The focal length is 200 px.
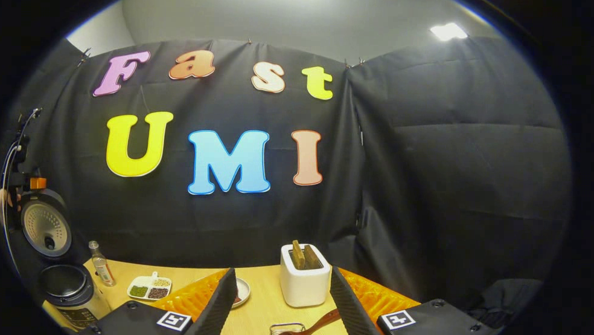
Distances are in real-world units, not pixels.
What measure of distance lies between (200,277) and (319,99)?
1.11m

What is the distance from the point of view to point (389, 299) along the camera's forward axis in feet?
0.26

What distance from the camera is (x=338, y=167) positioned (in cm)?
100.3

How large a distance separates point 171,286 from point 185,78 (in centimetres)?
99.5

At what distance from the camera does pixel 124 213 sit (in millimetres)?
574

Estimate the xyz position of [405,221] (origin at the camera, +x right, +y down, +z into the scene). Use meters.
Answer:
(0.520, 0.268, 0.791)

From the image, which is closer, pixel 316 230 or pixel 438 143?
pixel 438 143

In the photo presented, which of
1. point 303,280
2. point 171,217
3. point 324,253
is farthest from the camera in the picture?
point 324,253

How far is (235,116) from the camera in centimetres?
82.4

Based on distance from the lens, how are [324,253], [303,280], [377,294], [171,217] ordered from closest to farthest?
1. [377,294]
2. [303,280]
3. [171,217]
4. [324,253]

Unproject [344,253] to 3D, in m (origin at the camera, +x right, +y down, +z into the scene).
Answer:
(0.257, 0.497, 0.910)

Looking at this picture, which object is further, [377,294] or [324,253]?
[324,253]

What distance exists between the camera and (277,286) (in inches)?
21.67

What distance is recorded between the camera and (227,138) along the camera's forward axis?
80.2 centimetres

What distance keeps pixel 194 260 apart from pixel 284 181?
58.2cm

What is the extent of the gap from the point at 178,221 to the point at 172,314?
2.577ft

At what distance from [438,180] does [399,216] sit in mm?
280

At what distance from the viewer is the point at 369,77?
103.5 cm

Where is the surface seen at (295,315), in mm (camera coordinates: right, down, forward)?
(5, 452, 384)

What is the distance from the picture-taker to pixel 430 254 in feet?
2.06

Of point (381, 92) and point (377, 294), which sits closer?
point (377, 294)

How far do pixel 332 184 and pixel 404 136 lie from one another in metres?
0.46

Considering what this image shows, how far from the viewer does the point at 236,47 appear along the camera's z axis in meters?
0.85
